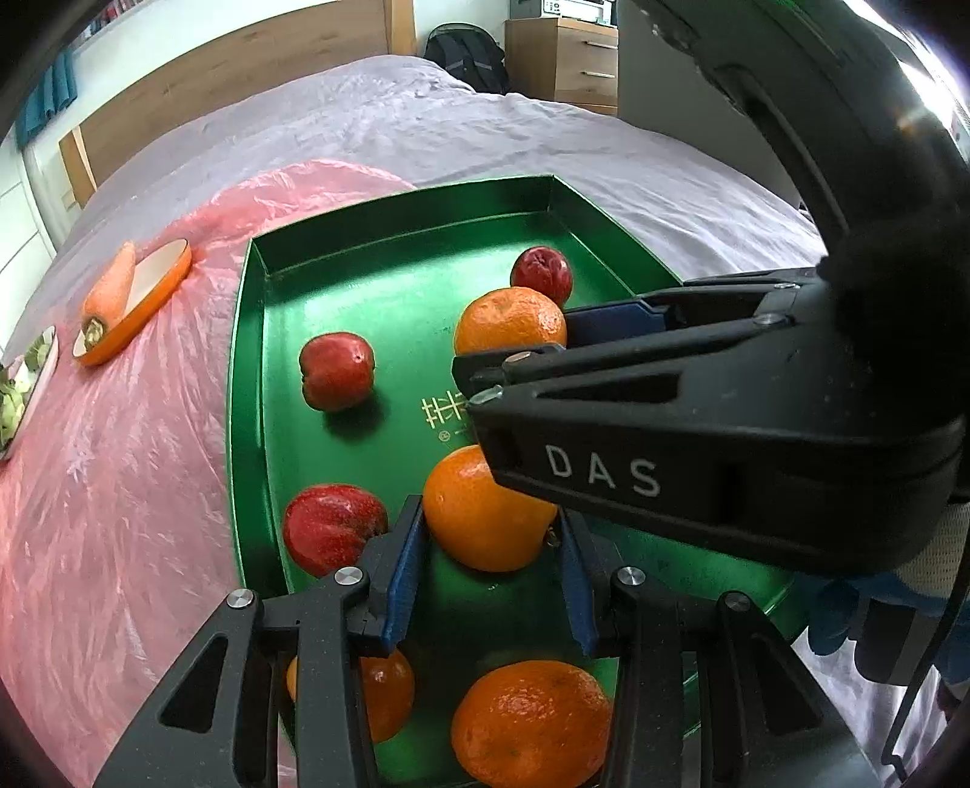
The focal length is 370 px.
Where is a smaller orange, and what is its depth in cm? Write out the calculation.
Pixel: (510, 316)
Opposite edges: (458, 322), (563, 314)
Size in the image = √((563 - 458)² + (322 - 314)²) = 105 px
Physical size ≈ 4.0 cm
Depth = focal length · physical size / size in the image = 370 · 4.0 / 105 = 14.1 cm
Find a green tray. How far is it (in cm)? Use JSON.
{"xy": [388, 269], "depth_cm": 21.1}
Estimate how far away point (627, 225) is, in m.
0.24
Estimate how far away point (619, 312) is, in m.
0.13
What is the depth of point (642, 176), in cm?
31.4
